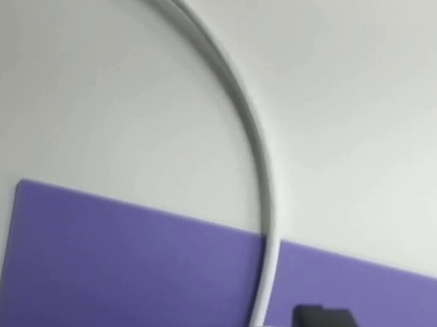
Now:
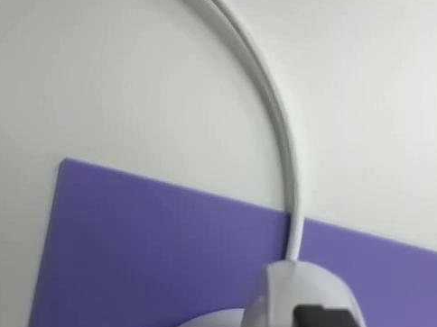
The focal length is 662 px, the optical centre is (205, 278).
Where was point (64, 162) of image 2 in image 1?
[21, 183]
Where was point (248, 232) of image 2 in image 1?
[220, 258]
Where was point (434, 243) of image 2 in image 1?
[419, 267]
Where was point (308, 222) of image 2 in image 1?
[285, 245]
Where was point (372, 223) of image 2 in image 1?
[354, 246]
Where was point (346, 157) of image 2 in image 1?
[325, 176]
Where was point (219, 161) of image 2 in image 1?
[190, 182]
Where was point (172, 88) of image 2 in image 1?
[138, 104]
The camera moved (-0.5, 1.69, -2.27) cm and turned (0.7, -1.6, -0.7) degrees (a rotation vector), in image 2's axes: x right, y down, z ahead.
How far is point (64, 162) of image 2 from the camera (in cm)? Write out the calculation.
In image 1: (21, 183)
Lens distortion: small
Corrected for the turn = (21, 183) rotated by (-0.7, 1.6, 0.7) degrees = (42, 190)
Shift in y = 190 - 162 = 28 px
Pixels from centre = 190 - 278 = -88 px
Depth = (focal length * move down - pixels from centre * move ahead) / shift = (662 * 1.69 - (-88) * (-2.27)) / 28 = (1118.78 - 199.76) / 28 = 919.02 / 28 = 32.8 cm
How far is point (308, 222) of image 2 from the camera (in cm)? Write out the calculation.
In image 1: (285, 245)
Lens distortion: small
Corrected for the turn = (285, 245) rotated by (-0.7, 1.6, 0.7) degrees = (304, 254)
Shift in y = 254 - 222 = 32 px
Pixels from centre = 254 - 278 = -24 px
Depth = (focal length * move down - pixels from centre * move ahead) / shift = (662 * 1.69 - (-24) * (-2.27)) / 32 = (1118.78 - 54.48) / 32 = 1064.3 / 32 = 33.3 cm
